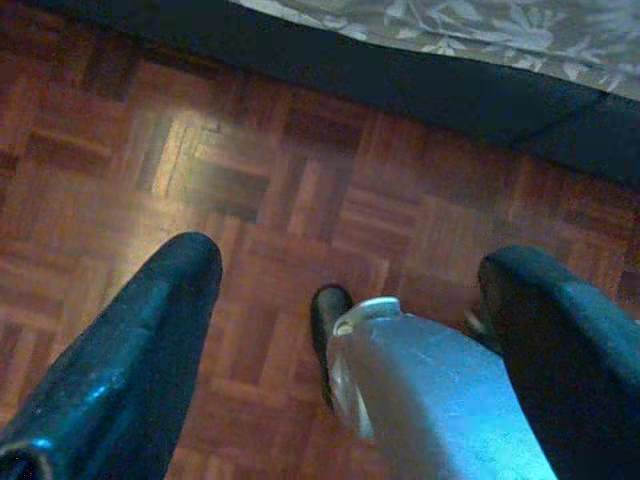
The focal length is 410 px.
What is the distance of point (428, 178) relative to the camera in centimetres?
67.6

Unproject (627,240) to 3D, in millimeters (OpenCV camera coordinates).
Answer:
(545, -9, 705)

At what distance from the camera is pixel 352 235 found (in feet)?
2.20

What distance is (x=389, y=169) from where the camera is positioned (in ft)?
2.20

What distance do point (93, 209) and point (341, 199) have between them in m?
0.39

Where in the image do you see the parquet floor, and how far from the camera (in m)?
(300,201), 0.664 m

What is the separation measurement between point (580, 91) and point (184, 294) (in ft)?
1.72

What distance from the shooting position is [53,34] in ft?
2.06

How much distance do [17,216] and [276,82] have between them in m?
0.46

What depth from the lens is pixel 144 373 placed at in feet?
0.19

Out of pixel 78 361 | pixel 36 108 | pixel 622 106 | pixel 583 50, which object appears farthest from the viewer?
pixel 36 108

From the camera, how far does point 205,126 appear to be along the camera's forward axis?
64.7 centimetres

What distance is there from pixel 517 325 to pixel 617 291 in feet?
2.63

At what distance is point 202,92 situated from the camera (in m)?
0.65

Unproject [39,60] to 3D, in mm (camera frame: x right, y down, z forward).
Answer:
(-436, -289, 628)

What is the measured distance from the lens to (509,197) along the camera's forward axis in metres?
0.69

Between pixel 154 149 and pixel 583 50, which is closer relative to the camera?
pixel 583 50

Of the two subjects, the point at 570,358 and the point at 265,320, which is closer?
the point at 570,358
